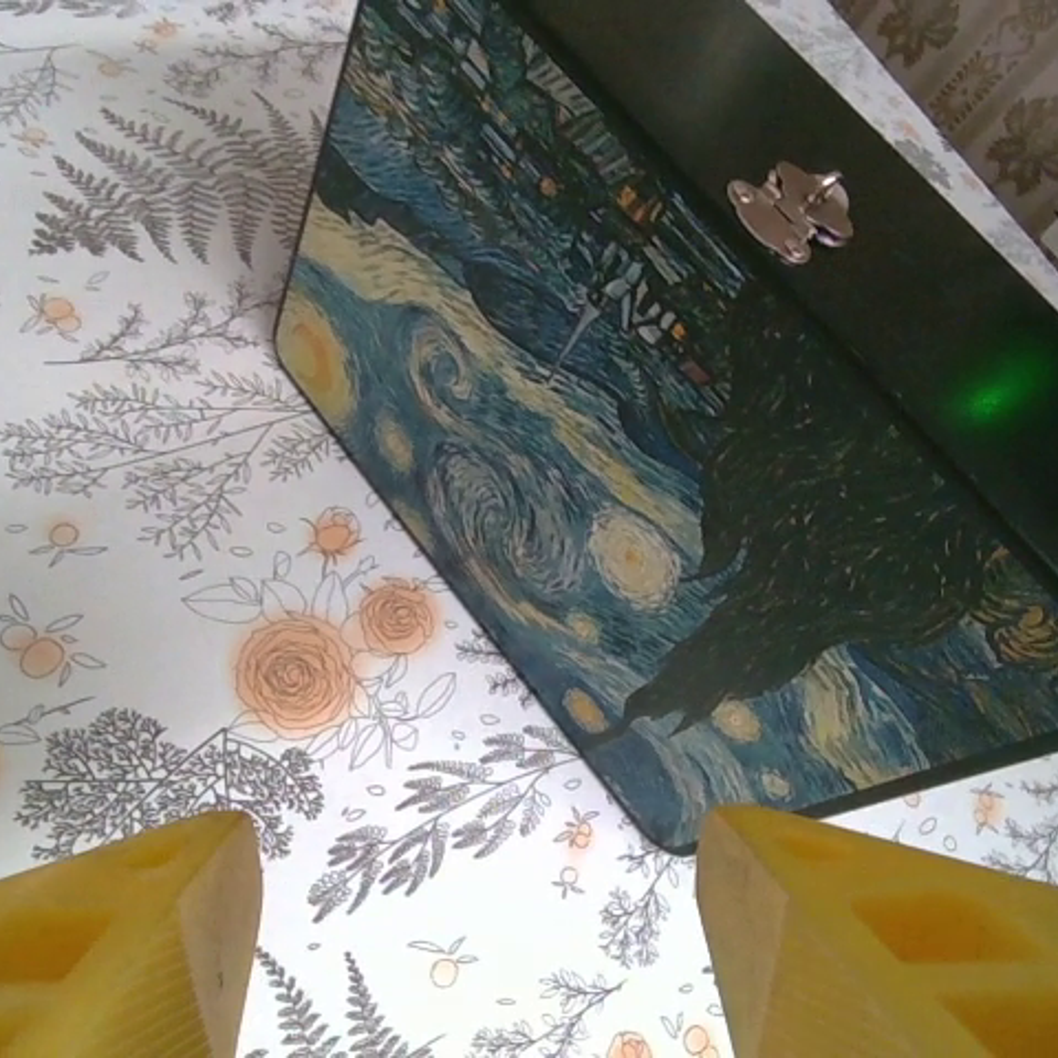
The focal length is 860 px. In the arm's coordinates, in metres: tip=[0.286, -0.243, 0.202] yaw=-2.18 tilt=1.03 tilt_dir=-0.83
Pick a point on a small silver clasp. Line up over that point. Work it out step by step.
Small silver clasp: pixel (794, 212)
Going straight down, the gripper lands at: (265, 965)
Error right in the image ≈ 0.074 m
Error up in the image ≈ 0.135 m
Image right, in the arm's axes = (cos(yaw), sin(yaw)) = (cos(-2.18), sin(-2.18)) = (-0.572, -0.820)
Image up, in the arm's axes = (-sin(yaw), cos(yaw)) = (0.820, -0.572)
Move = error right × image right + error up × image up = 0.074 × (-0.572, -0.820) + 0.135 × (0.820, -0.572) = (0.068, -0.138) m
New position = tip + move = (0.286, -0.243) + (0.068, -0.138) = (0.354, -0.381) m
Length of the move = √(0.068² + (-0.138)²) = 0.154 m
Lined up already (within 0.02 m)? 0.154 ≥ 0.02, so no
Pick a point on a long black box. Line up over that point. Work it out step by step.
Long black box: pixel (750, 419)
Going straight down, the gripper lands at: (265, 965)
Error right in the image ≈ 0.076 m
Error up in the image ≈ 0.101 m
Image right, in the arm's axes = (cos(yaw), sin(yaw)) = (cos(-2.18), sin(-2.18)) = (-0.572, -0.820)
Image up, in the arm's axes = (-sin(yaw), cos(yaw)) = (0.820, -0.572)
Move = error right × image right + error up × image up = 0.076 × (-0.572, -0.820) + 0.101 × (0.820, -0.572) = (0.039, -0.120) m
New position = tip + move = (0.286, -0.243) + (0.039, -0.120) = (0.325, -0.363) m
Length of the move = √(0.039² + (-0.120)²) = 0.126 m
Lined up already (within 0.02 m)? 0.126 ≥ 0.02, so no
